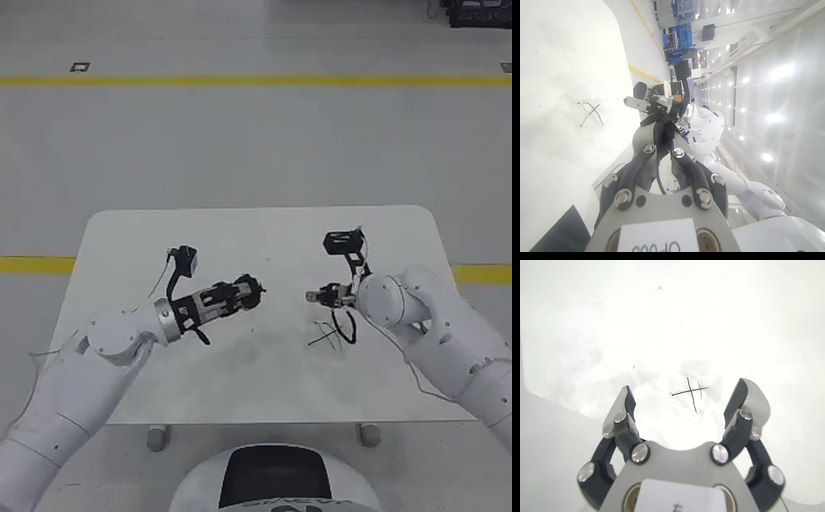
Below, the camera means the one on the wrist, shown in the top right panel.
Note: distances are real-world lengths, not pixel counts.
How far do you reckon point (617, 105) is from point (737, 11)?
around 6.64 metres
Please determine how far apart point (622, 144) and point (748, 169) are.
around 6.26 metres
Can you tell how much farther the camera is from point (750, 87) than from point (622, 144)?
around 4.26 metres
